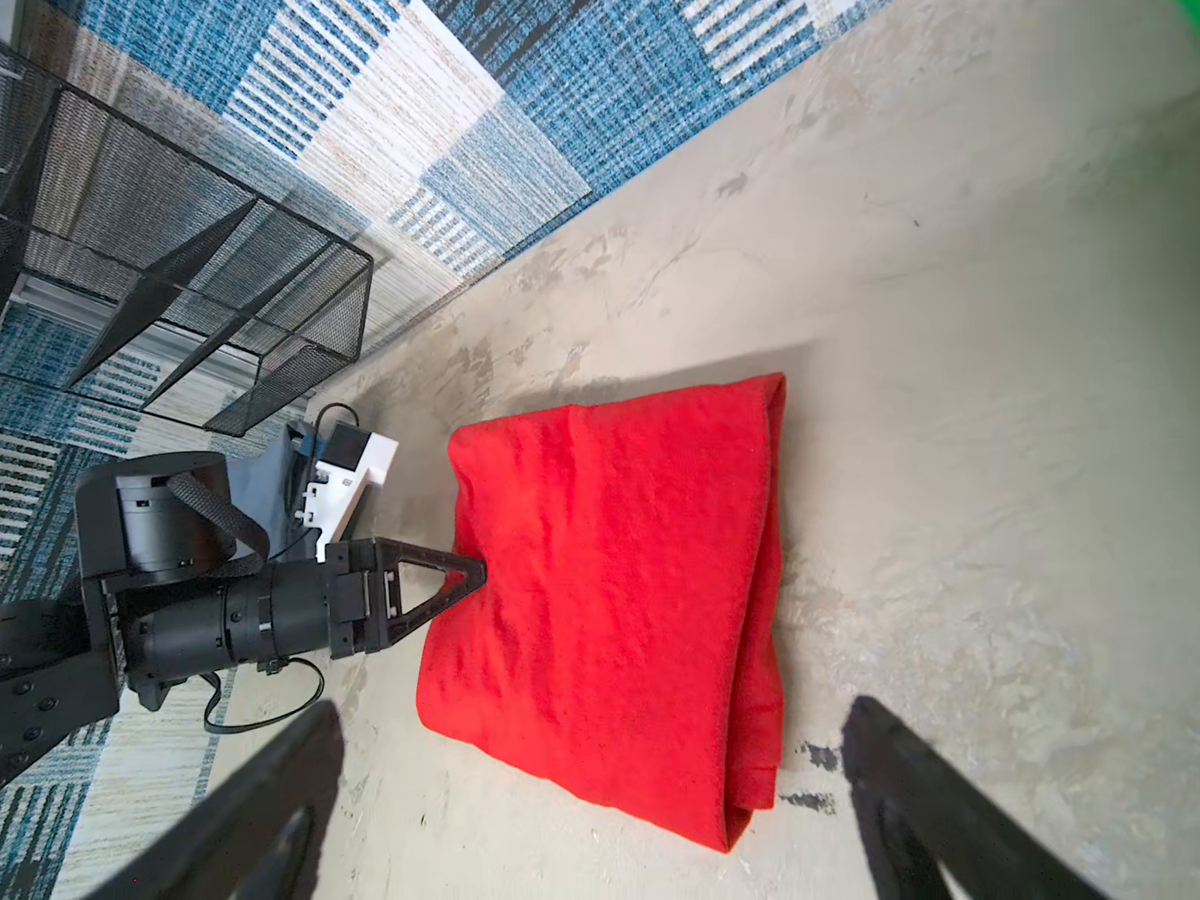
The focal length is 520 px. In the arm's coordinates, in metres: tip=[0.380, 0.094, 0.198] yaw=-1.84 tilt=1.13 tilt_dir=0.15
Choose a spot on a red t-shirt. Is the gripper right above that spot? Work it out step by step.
Red t-shirt: at (611, 586)
Where the gripper would land: (863, 733)
Offset right in the picture ≈ -0.109 m
Offset up in the picture ≈ 0.069 m
Picture right, in the arm's axes = (cos(yaw), sin(yaw)) = (cos(-1.84), sin(-1.84)) = (-0.266, -0.964)
Picture up, in the arm's axes = (-sin(yaw), cos(yaw)) = (0.964, -0.266)
Move = offset right × picture right + offset up × picture up = -0.109 × (-0.266, -0.964) + 0.069 × (0.964, -0.266) = (0.096, 0.087) m
New position = tip + move = (0.380, 0.094) + (0.096, 0.087) = (0.476, 0.181) m
Distance to move = √(0.096² + 0.087²) = 0.130 m
Lined up (within 0.02 m)? 0.130 ≥ 0.02, so no
